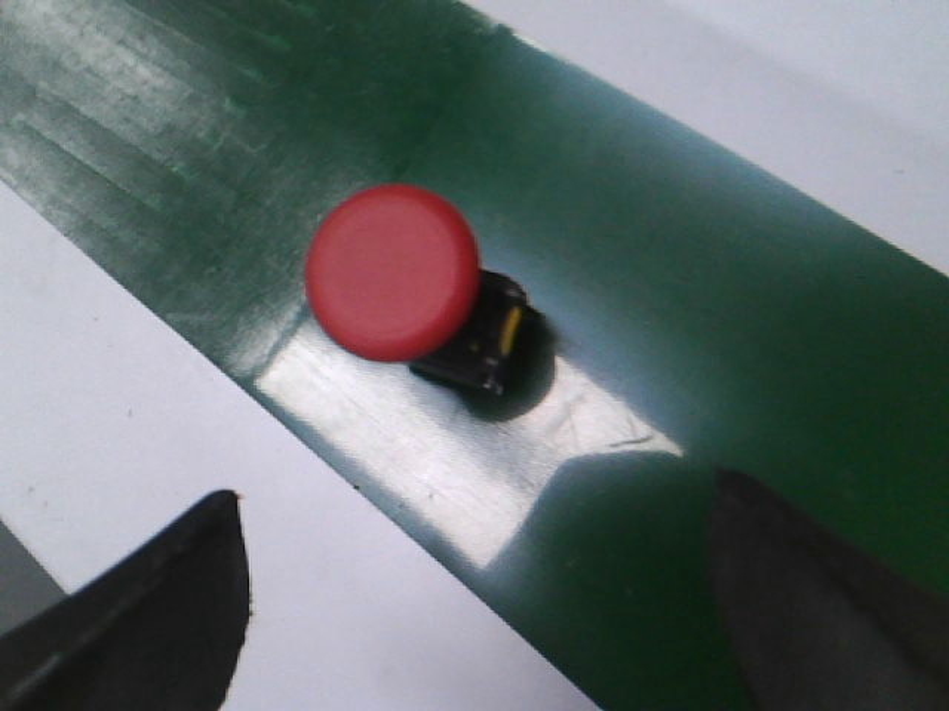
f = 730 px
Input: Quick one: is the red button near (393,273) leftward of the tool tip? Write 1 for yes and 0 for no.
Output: 1
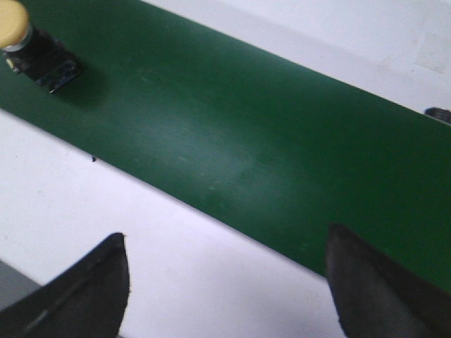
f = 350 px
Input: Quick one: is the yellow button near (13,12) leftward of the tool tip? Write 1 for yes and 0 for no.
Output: 1
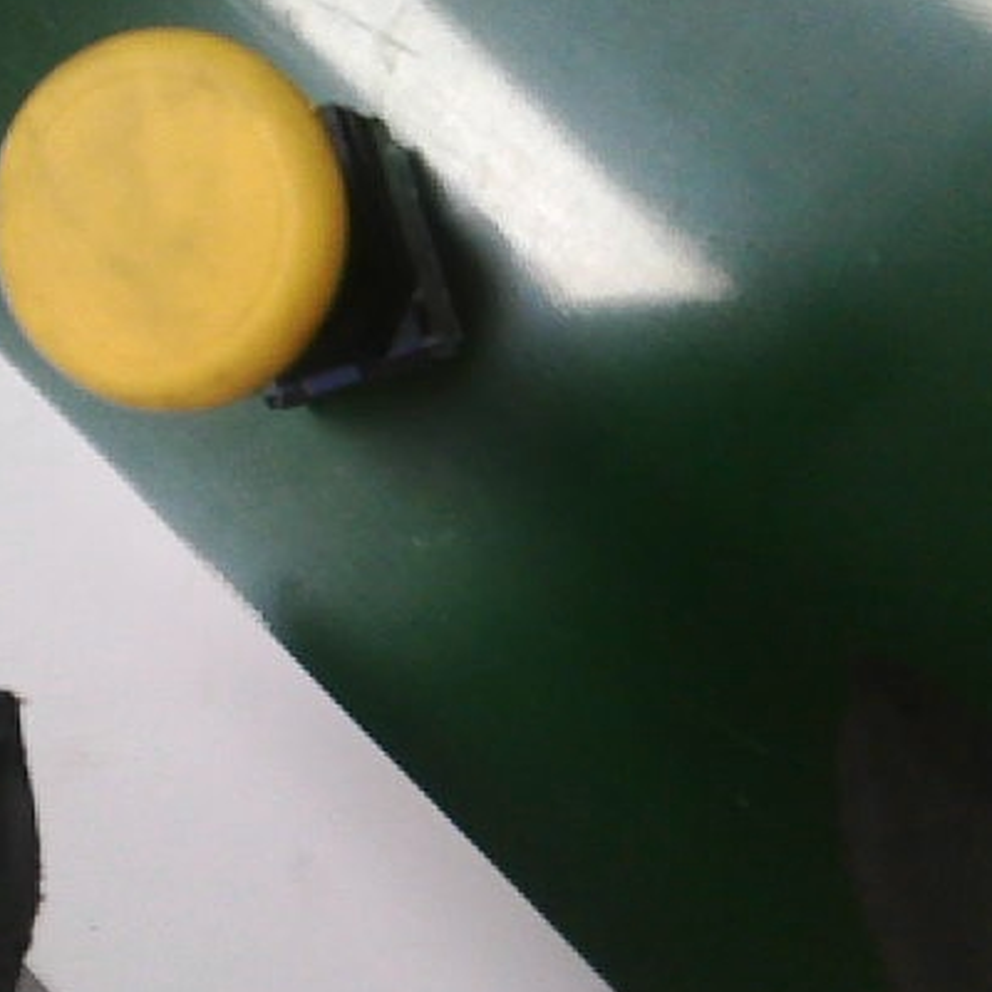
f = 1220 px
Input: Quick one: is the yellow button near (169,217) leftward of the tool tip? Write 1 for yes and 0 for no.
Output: 1
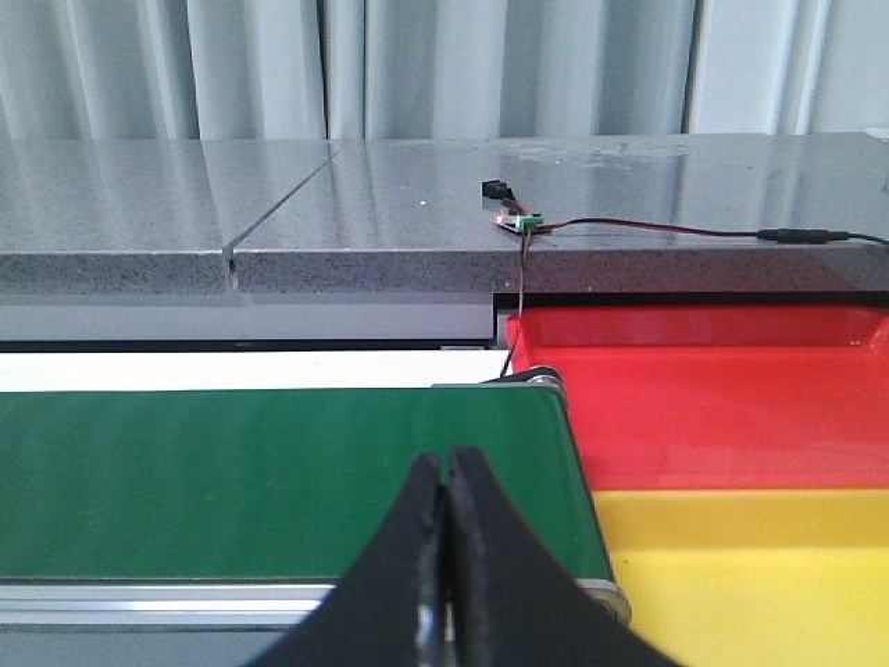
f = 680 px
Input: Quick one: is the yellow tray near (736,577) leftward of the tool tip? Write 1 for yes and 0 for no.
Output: 0
